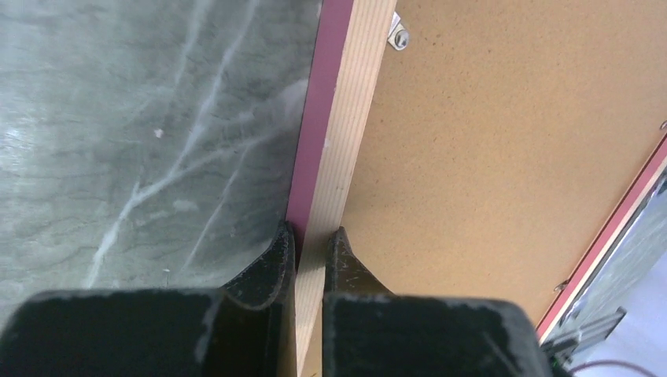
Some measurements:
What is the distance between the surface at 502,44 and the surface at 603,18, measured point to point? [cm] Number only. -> 7.6
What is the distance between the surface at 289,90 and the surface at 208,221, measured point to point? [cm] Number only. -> 6.0
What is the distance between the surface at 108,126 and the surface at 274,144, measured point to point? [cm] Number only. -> 5.4
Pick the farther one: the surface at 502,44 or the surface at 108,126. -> surface at 502,44
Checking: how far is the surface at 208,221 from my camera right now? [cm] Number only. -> 13.4
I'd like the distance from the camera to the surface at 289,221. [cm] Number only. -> 14.5
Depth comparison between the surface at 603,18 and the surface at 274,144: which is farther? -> surface at 603,18
